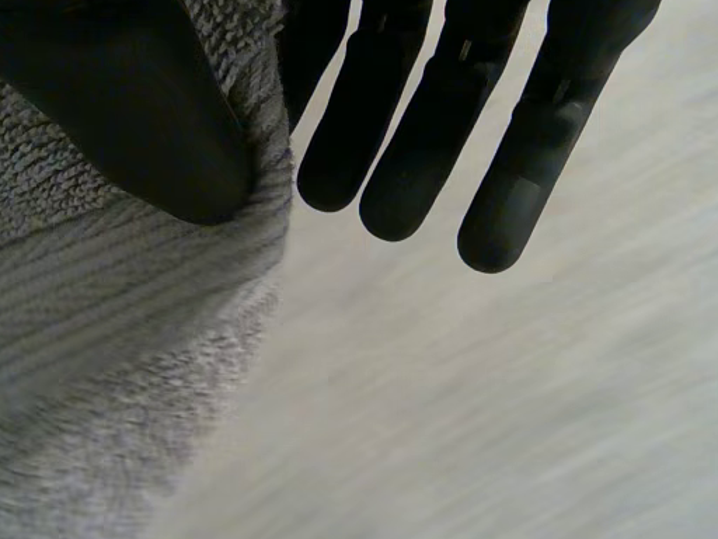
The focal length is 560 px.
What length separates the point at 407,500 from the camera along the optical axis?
1.421 feet

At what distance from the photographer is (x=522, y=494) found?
0.446 metres

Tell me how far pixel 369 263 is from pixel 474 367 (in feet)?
0.380

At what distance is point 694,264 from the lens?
457mm

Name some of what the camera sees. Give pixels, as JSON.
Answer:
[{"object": "towel", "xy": [34, 386]}]

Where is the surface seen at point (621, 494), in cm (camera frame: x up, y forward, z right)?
(-17.9, 45.5, 20.9)

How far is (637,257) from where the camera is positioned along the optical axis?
0.449m

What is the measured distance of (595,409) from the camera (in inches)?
17.70

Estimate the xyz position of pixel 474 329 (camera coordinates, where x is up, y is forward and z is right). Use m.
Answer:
(-0.045, 0.432, 0.088)

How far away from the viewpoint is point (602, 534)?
0.455m

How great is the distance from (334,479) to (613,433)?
0.734ft

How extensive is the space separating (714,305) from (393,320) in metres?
0.262

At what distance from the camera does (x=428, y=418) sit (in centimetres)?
43.2

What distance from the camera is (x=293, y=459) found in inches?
16.40

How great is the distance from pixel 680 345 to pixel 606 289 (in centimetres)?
7.6
